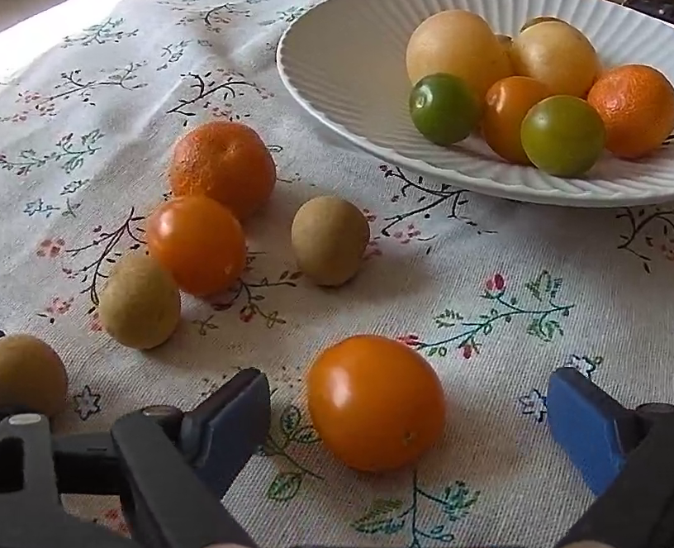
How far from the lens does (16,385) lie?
14.1cm

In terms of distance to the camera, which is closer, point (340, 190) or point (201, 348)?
point (201, 348)

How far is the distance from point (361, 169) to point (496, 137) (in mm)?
54

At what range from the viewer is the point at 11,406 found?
0.138 meters

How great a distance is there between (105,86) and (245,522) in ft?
0.771

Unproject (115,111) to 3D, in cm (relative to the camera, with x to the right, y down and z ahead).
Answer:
(-10.5, -7.4, 26.9)

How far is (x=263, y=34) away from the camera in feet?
1.053

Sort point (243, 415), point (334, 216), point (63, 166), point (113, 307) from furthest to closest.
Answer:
point (63, 166), point (334, 216), point (113, 307), point (243, 415)

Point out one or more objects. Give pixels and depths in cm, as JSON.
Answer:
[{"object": "smooth orange fruit", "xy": [376, 401], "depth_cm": 13.6}]

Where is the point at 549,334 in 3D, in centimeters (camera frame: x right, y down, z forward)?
(6.2, 1.8, 17.2)

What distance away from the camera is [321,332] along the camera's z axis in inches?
7.20

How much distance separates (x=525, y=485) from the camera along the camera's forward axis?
13.8 centimetres

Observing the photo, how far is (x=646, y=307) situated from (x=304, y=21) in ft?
0.615

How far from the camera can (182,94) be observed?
0.887 ft

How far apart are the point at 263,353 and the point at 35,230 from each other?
0.106m

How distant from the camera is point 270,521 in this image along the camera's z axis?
0.138 m

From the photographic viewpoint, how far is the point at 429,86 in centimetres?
21.6
